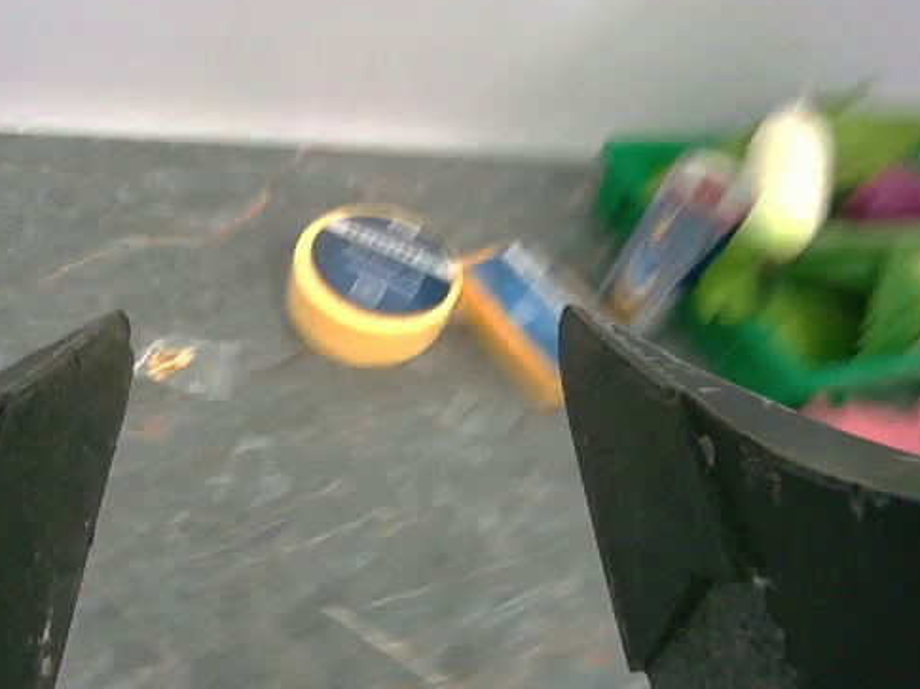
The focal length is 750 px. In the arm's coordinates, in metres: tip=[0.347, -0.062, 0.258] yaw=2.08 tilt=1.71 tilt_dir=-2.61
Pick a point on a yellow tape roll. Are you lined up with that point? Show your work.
Yellow tape roll: at (372, 291)
Spot straight below the gripper: below the picture
Offset right in the picture: about 0.046 m
Offset up in the picture: about 0.223 m
Picture right, in the arm's axes = (cos(yaw), sin(yaw)) = (cos(2.08), sin(2.08)) = (-0.487, 0.873)
Picture up, in the arm's axes = (-sin(yaw), cos(yaw)) = (-0.873, -0.487)
Move = offset right * picture right + offset up * picture up = 0.046 * (-0.487, 0.873) + 0.223 * (-0.873, -0.487) = (-0.217, -0.068) m
Goal = tip + move = (0.347, -0.062) + (-0.217, -0.068) = (0.130, -0.130) m
Distance to move = sqrt((-0.217)^2 + (-0.068)^2) = 0.227 m
Lined up (within 0.02 m)? 0.227 >= 0.02, so no
